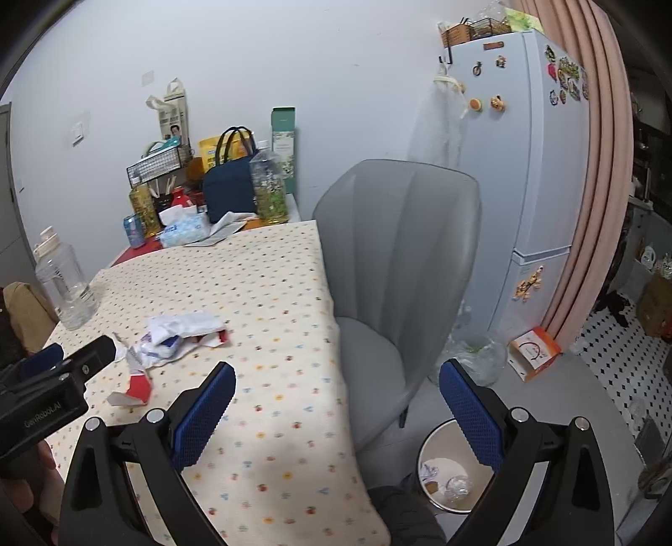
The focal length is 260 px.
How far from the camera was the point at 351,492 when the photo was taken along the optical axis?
171 millimetres

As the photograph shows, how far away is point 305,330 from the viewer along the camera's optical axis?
335mm

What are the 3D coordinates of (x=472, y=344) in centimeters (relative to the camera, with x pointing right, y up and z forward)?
(57.1, -23.6, 95.6)

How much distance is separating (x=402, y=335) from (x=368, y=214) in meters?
0.326

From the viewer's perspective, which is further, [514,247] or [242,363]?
[514,247]

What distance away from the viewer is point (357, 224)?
68.3 centimetres

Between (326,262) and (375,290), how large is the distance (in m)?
0.160

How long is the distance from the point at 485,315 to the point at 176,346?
1.161 metres

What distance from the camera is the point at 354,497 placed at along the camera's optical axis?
16.8 centimetres

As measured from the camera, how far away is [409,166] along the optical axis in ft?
1.939

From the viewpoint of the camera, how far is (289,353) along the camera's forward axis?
0.302 m

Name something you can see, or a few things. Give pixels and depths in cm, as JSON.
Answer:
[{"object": "round bin", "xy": [452, 471], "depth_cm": 55.3}, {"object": "white fridge", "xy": [534, 168], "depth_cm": 59.3}, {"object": "grey chair", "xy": [403, 261], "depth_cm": 60.4}]

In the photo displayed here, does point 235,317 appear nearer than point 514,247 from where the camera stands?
Yes

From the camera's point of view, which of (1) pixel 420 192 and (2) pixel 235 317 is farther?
(1) pixel 420 192

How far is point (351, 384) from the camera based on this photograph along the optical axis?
594mm

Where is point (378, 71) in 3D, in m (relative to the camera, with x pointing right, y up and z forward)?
(0.180, 0.917, 0.793)

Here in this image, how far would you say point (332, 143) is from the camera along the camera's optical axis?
3.147 feet

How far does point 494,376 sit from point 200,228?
1159 millimetres
